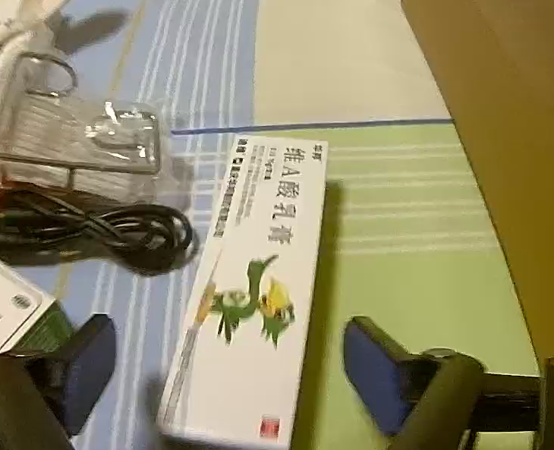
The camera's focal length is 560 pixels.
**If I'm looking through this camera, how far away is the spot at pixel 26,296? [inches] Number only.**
7

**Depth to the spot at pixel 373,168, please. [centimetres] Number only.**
25

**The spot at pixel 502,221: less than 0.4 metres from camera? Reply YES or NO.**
YES

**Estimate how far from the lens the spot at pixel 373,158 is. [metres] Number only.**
0.25

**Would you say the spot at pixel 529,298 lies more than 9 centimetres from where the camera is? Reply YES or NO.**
YES

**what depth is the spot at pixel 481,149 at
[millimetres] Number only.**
229

